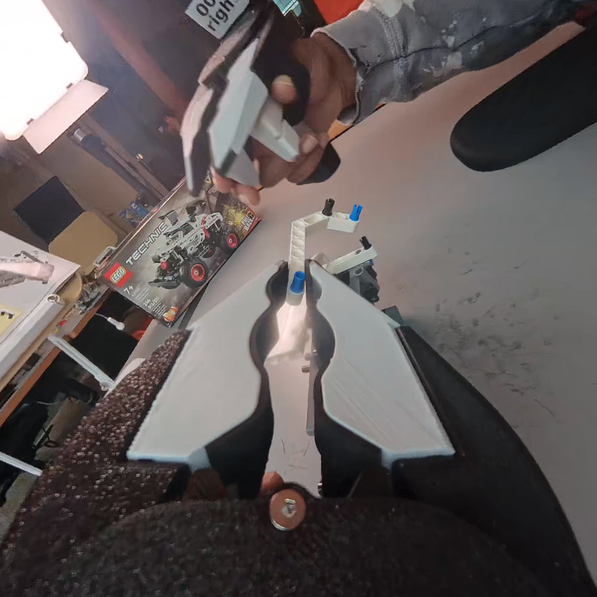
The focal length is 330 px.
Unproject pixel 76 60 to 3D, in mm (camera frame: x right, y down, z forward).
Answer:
(-419, -452, 629)

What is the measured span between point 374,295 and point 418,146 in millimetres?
288

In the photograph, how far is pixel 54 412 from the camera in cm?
254.5

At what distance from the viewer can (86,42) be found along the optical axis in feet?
1.96

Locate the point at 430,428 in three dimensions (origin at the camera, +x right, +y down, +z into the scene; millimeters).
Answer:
(28, 27, 68)

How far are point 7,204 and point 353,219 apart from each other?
16.591ft

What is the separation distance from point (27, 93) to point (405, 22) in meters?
0.67

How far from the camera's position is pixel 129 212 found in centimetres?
234.0

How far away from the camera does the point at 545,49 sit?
0.37 meters

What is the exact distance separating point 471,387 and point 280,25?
0.24 m

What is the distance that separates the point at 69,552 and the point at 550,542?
0.07 m

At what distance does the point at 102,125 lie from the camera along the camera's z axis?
4058 millimetres

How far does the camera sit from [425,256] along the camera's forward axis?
27.8 centimetres

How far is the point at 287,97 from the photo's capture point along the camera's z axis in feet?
0.70

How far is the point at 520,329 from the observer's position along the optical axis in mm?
188

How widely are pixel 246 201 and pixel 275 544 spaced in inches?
9.04

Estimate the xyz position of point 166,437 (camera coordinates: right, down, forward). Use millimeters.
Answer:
(-27, 28, 67)

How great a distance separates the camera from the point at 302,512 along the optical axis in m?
0.05
